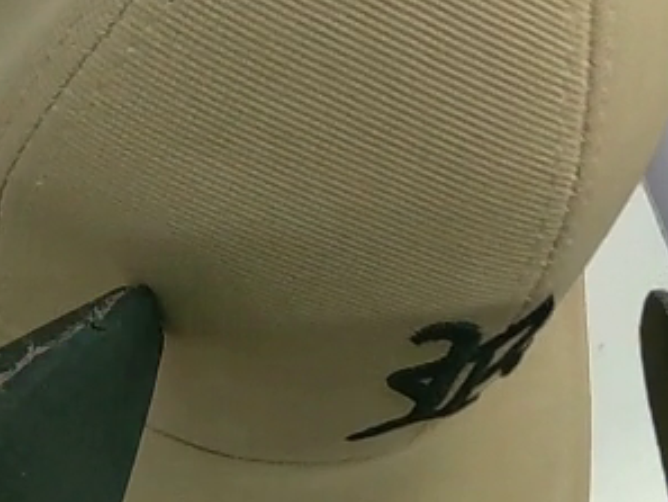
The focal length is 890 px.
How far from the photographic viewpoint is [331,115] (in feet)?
0.417

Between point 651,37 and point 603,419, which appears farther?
point 603,419

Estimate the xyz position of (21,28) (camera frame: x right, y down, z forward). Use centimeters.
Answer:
(-4.7, -3.4, 13.8)

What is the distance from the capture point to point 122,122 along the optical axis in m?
0.131

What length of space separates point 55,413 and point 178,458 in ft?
0.261

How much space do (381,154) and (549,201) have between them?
2.8 centimetres

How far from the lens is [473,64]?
0.405 ft

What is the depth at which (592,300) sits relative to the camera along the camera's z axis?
0.736m

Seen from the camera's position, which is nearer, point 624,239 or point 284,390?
point 284,390

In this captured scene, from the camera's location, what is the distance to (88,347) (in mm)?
126

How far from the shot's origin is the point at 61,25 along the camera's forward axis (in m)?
0.131

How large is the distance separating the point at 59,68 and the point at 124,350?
43 millimetres

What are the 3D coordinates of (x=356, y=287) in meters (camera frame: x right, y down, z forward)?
(0.004, 0.006, 0.144)

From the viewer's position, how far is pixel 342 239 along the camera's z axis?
13.8cm

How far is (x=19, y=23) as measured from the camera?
0.138 m

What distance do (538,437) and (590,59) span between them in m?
0.134

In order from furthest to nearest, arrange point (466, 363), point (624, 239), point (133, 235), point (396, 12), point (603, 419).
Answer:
point (624, 239), point (603, 419), point (466, 363), point (133, 235), point (396, 12)

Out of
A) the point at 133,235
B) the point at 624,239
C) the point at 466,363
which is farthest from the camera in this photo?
the point at 624,239

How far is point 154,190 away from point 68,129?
15mm

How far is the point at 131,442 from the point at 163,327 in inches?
0.87

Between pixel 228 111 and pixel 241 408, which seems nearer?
pixel 228 111

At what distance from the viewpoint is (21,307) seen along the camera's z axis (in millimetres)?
164

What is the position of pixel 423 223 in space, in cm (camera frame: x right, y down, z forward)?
(1.4, -0.4, 13.6)
